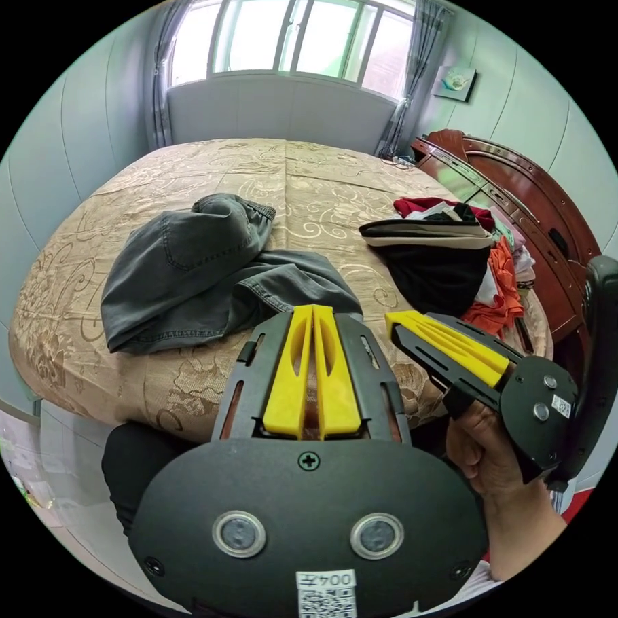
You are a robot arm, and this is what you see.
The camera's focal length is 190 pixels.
the point at (x=303, y=139) camera depth: 1.571 metres
the point at (x=195, y=308) camera depth: 0.291 metres
the point at (x=247, y=239) camera depth: 0.340 metres
the point at (x=160, y=301) camera depth: 0.249 metres
the point at (x=420, y=218) camera depth: 0.554 metres
the point at (x=281, y=167) camera depth: 0.741 metres
the point at (x=409, y=191) distance from viewpoint: 0.915 metres
real distance the point at (x=195, y=308) to the point at (x=409, y=191): 1.219 metres
